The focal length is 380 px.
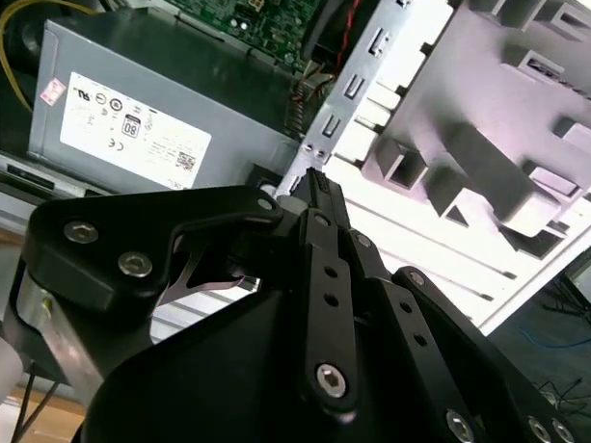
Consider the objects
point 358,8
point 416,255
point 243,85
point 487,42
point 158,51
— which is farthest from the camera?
point 416,255

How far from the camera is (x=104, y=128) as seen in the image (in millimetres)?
209

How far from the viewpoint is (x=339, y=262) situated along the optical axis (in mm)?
103

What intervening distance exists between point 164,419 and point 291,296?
0.043m

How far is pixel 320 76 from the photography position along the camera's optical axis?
0.275 m

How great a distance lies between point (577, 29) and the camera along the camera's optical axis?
0.293 metres

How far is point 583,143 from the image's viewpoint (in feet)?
1.146

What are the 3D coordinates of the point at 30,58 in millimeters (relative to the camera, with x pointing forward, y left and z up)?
(331, 236, 145)

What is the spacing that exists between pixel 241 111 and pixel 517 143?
0.936ft

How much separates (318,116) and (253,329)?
0.135 meters

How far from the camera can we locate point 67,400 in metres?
0.841

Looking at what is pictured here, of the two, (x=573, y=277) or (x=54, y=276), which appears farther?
(x=573, y=277)

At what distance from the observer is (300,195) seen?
0.158 m

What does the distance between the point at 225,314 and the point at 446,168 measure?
0.347 meters

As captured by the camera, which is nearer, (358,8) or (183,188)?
(358,8)

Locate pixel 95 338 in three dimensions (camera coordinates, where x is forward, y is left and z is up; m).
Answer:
(0.071, 0.037, -0.022)

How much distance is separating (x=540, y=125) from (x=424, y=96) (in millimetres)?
113

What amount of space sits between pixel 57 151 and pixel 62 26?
0.227ft

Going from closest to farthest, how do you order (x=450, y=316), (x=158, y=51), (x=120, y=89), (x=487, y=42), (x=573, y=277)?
(x=450, y=316) → (x=120, y=89) → (x=158, y=51) → (x=487, y=42) → (x=573, y=277)

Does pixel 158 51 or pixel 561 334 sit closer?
pixel 158 51

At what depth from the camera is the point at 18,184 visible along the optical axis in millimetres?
218

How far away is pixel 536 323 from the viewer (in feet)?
5.347

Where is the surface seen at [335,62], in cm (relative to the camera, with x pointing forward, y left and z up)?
(18.9, -2.0, 7.9)
